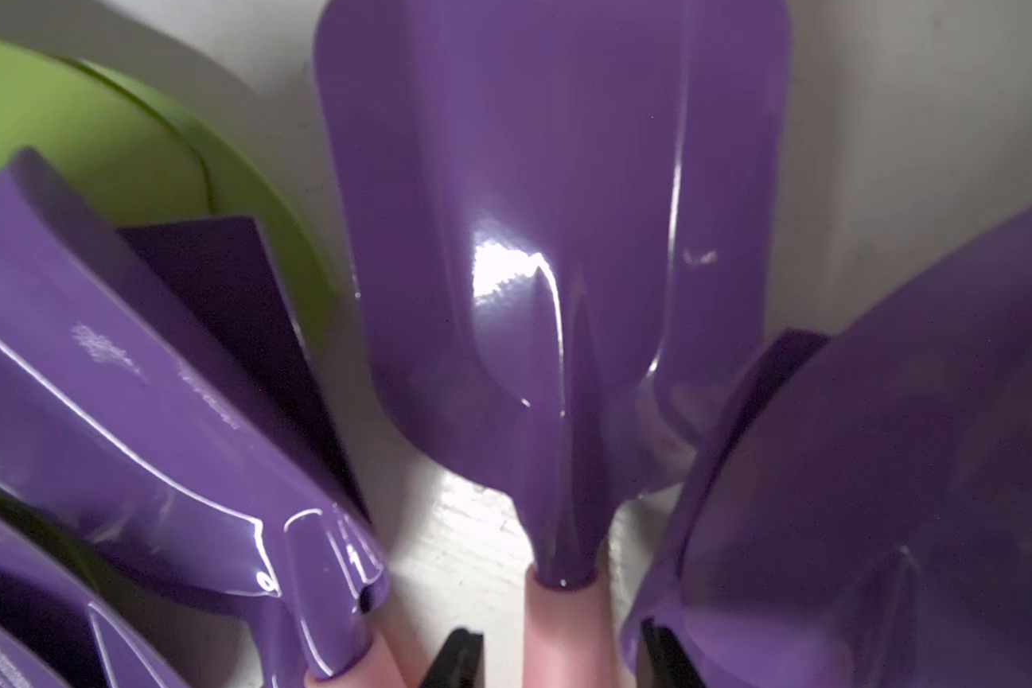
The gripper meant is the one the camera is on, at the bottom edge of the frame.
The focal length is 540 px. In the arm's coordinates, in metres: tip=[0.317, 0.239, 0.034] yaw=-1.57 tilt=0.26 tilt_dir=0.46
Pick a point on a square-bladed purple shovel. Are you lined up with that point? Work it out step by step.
Square-bladed purple shovel: at (557, 249)
Where the gripper would land: (555, 655)
Offset right in the picture ≈ 0.000 m
Offset up in the picture ≈ 0.066 m
Picture right, in the arm's axes = (cos(yaw), sin(yaw)) = (cos(-1.57), sin(-1.57)) = (0.001, -1.000)
Picture up, in the arm's axes = (-sin(yaw), cos(yaw)) = (1.000, 0.001)
Move = offset right * picture right + offset up * picture up = 0.000 * (0.001, -1.000) + 0.066 * (1.000, 0.001) = (0.066, 0.000) m
Goal = tip + move = (0.317, 0.239) + (0.066, 0.000) = (0.383, 0.239) m
Distance to move = sqrt(0.066^2 + 0.000^2) = 0.066 m
Lined up (within 0.02 m)? 0.066 >= 0.02, so no
